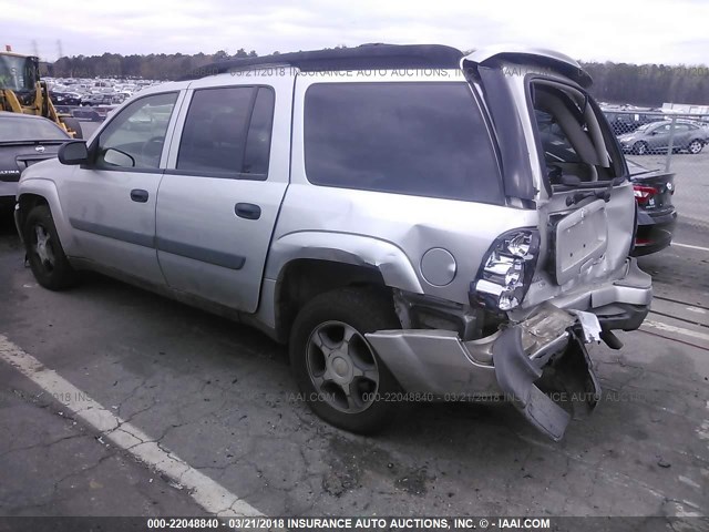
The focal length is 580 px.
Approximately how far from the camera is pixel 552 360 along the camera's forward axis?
2965 millimetres

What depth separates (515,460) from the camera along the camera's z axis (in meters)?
3.06

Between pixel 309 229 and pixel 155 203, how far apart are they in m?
1.42

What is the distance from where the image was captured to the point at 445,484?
2.84 meters

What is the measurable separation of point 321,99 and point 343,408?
1704 millimetres

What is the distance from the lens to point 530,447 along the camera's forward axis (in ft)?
10.4

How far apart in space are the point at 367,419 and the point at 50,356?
94.9 inches

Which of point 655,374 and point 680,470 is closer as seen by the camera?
point 680,470

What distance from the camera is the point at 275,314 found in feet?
11.1

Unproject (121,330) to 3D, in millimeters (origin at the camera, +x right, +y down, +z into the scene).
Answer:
(-1807, 502, 4500)

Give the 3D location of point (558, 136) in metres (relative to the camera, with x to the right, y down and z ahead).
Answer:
(1.32, -0.83, 3.74)

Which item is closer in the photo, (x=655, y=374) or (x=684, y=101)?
(x=655, y=374)

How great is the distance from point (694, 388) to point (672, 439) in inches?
30.6

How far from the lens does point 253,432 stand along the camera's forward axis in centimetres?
322

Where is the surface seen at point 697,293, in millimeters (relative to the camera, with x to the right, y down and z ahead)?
(3490, 276, 5910)

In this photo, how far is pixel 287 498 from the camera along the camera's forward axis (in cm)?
273

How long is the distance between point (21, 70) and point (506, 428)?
55.9ft

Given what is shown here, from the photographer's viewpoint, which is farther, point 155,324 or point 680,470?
point 155,324

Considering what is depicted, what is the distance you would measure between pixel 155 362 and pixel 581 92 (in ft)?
10.7

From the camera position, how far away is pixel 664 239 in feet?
20.0

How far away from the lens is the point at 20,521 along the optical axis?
252cm

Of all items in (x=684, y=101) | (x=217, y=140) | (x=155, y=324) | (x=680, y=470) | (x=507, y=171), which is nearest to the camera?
(x=507, y=171)

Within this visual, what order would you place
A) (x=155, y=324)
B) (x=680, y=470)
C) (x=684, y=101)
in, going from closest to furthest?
(x=680, y=470) → (x=155, y=324) → (x=684, y=101)
